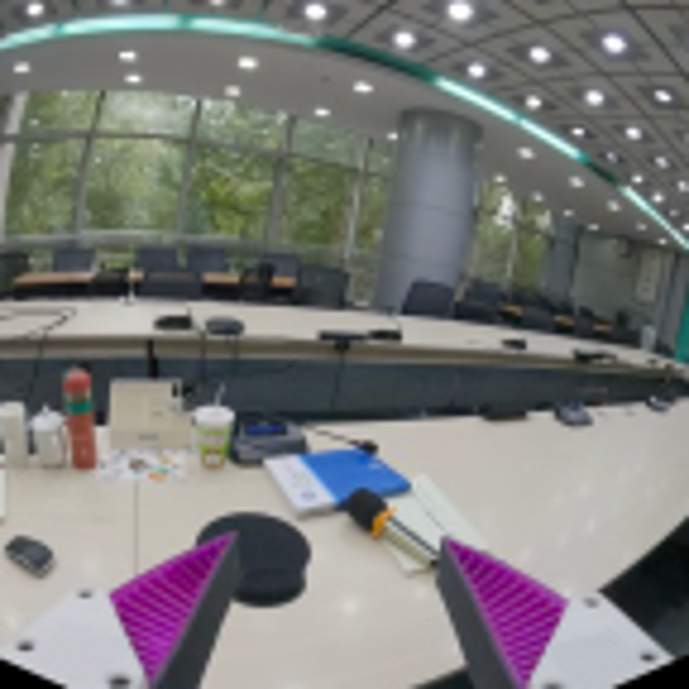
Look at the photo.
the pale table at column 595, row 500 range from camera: 3 ft
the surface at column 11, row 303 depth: 7 ft
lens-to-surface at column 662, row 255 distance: 24 ft
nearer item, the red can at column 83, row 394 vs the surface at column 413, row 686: The surface at column 413, row 686
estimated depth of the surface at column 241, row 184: 18 ft
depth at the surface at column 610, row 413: 6 ft
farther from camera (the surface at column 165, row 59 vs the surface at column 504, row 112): The surface at column 504, row 112
